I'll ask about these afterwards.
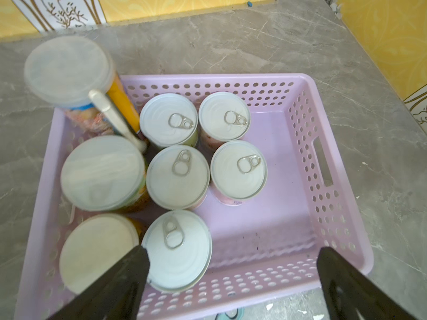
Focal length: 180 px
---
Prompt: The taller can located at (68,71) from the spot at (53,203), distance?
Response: In the real scene, the taller can located at (68,71) and the spot at (53,203) are separated by 0.119 metres, point to point.

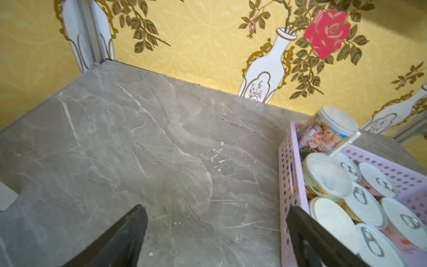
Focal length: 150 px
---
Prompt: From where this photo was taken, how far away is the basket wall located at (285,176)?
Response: The scene depth at the basket wall located at (285,176) is 0.293 metres.

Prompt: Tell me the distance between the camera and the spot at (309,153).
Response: From the viewpoint of this photo, the spot at (309,153) is 0.288 metres away.

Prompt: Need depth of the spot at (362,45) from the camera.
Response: By my estimate, the spot at (362,45) is 0.440 metres from the camera.

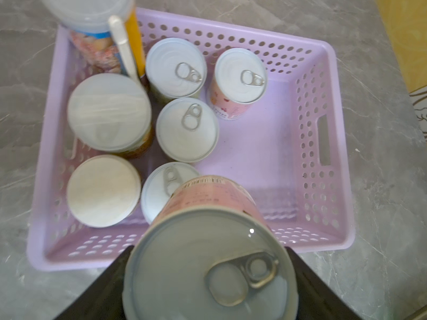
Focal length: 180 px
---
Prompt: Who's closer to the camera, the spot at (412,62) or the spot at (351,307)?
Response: Looking at the spot at (412,62) and the spot at (351,307), the camera sits closer to the spot at (351,307).

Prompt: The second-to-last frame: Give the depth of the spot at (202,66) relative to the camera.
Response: The spot at (202,66) is at a depth of 0.491 metres.

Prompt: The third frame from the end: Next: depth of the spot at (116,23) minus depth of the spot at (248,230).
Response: From the viewpoint, the spot at (116,23) is farther than the spot at (248,230) by approximately 0.119 metres.

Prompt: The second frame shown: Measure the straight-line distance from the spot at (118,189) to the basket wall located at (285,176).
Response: The spot at (118,189) and the basket wall located at (285,176) sit about 0.294 metres from each other.

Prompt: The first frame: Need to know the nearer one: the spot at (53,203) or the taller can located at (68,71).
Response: Weighing the spot at (53,203) against the taller can located at (68,71) for camera distance, the nearer is the taller can located at (68,71).

